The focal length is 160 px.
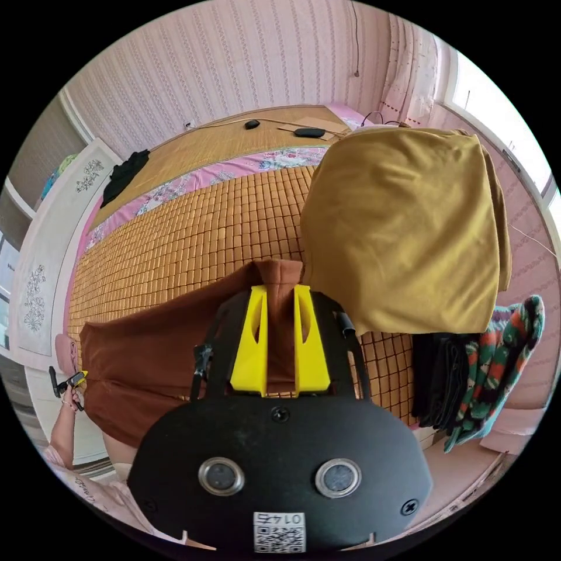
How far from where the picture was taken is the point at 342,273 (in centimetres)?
20.5

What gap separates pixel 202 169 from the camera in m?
0.647

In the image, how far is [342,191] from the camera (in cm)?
20.5

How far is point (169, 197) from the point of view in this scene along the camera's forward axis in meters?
0.608

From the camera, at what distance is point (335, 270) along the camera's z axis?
21.7 cm

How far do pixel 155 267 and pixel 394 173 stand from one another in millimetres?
688

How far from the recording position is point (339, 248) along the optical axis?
0.686ft

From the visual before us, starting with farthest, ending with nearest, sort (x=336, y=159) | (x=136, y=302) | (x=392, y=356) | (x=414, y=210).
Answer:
(x=136, y=302), (x=392, y=356), (x=336, y=159), (x=414, y=210)

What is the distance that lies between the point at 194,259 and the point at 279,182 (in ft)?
1.363

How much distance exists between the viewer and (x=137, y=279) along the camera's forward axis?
1.562ft

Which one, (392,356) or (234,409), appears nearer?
(234,409)

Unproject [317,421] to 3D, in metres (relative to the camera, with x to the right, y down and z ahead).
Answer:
(0.012, 0.043, 0.042)

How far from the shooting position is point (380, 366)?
1.085 ft

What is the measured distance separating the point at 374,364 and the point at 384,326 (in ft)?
0.762

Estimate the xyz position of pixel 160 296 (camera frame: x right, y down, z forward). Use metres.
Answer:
(-0.382, 0.026, 0.439)

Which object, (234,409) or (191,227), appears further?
(191,227)

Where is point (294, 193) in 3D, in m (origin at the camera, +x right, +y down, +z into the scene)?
(0.048, -0.331, 0.519)

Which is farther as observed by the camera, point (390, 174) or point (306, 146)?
point (306, 146)

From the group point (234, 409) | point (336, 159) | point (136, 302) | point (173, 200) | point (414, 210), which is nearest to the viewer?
point (234, 409)

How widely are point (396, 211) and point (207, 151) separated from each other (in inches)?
42.83

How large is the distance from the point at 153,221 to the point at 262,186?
504 millimetres

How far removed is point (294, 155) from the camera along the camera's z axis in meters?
0.607

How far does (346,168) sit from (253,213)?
1.213ft
